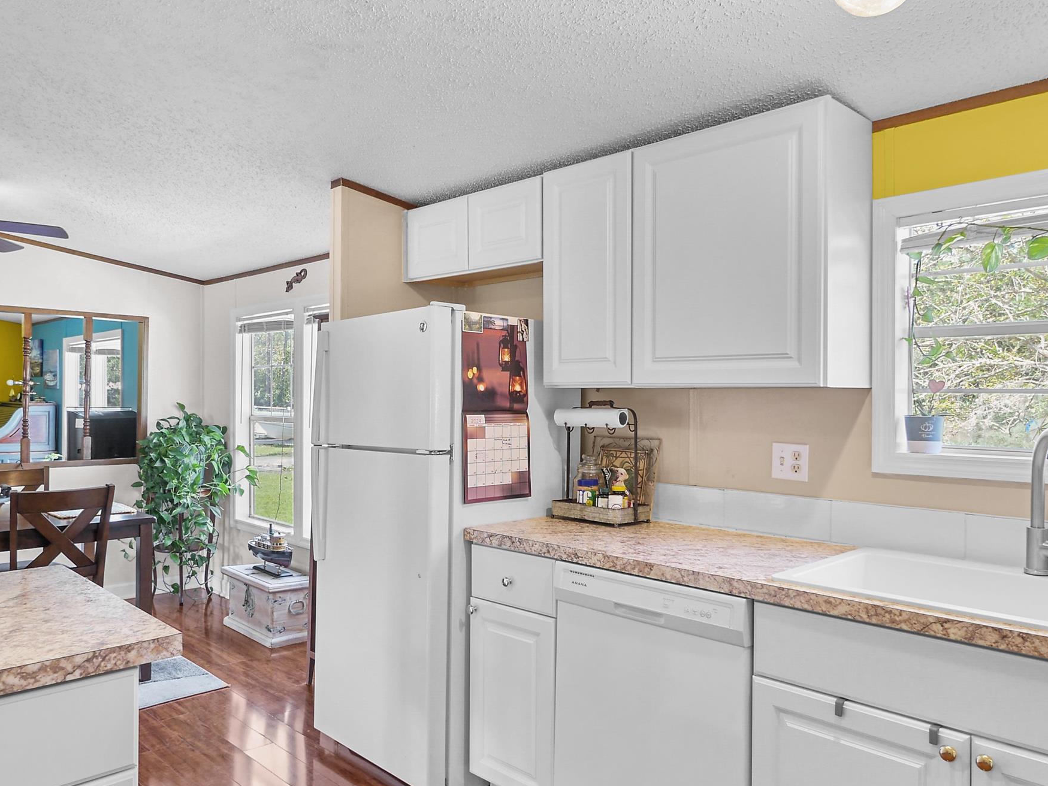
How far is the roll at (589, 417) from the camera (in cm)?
264.5
